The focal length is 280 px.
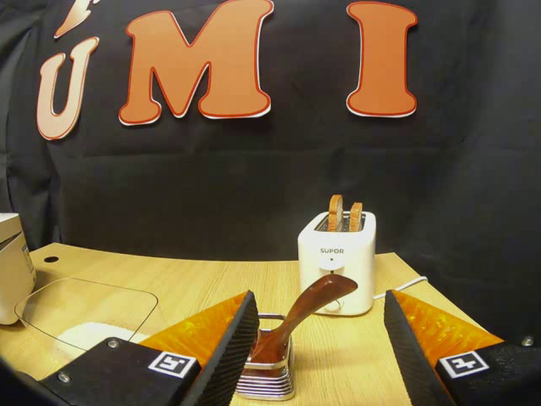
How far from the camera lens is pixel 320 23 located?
0.442m

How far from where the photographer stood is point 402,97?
1.553 feet

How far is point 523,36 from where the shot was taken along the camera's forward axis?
0.315m

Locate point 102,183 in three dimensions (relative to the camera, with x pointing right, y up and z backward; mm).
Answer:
(-422, 42, -586)

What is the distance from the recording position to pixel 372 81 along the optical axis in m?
0.470

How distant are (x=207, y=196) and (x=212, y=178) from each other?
47 mm

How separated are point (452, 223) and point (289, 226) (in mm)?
374

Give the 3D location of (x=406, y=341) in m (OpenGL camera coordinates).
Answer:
(0.052, -0.068, -0.091)

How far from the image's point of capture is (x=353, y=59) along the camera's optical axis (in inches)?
18.15

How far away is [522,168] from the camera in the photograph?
1.287ft

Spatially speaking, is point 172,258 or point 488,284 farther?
point 172,258

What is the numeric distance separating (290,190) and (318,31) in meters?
0.384

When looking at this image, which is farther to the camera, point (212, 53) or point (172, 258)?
point (172, 258)

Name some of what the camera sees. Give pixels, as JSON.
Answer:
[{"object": "wooden spoon", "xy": [302, 311]}]

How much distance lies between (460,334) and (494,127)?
1.944ft

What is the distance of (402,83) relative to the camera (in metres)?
0.464

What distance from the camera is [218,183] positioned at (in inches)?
22.42
